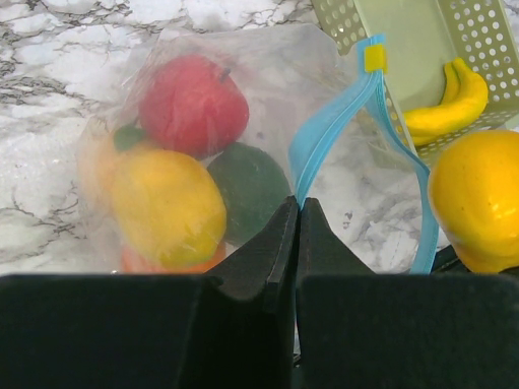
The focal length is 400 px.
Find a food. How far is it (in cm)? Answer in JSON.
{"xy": [498, 201], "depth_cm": 13.3}
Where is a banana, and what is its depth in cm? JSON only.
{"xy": [457, 112], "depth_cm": 44.5}
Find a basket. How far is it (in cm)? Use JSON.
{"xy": [442, 17], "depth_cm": 53.8}
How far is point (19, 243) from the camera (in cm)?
31.2
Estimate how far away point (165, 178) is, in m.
0.24
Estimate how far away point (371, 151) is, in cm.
47.3
